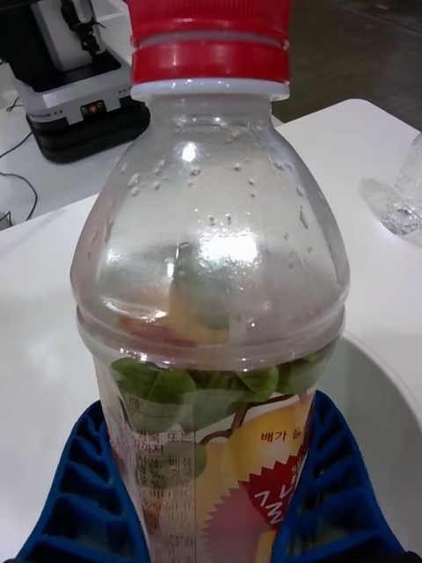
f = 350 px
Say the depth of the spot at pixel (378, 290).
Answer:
The depth is 53.8 cm.
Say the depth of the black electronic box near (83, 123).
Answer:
The depth is 199.6 cm.
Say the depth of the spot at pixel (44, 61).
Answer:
The depth is 181.0 cm.
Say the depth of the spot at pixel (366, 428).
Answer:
The depth is 25.1 cm.
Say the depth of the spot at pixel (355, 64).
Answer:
The depth is 264.6 cm.
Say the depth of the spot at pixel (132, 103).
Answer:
The depth is 203.8 cm.
